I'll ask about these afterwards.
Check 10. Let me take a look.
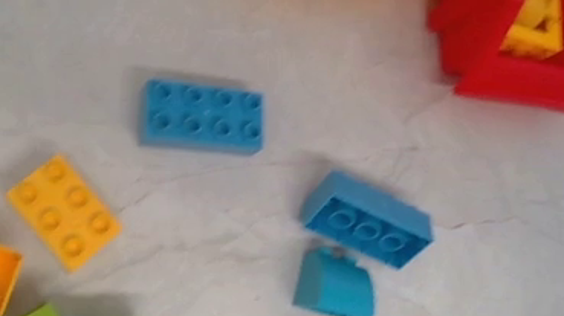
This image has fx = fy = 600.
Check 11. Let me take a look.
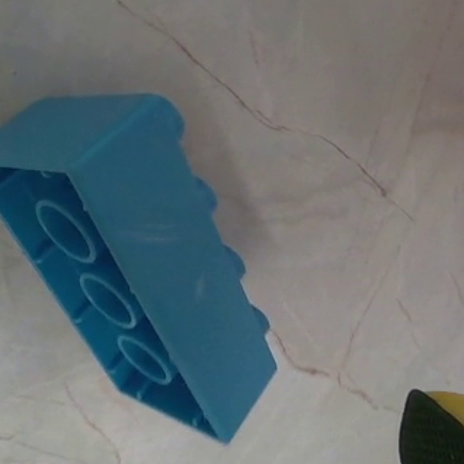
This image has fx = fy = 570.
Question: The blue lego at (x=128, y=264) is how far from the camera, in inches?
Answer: ~3.3 in.

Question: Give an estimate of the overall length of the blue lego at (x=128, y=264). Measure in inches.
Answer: ~2.7 in.

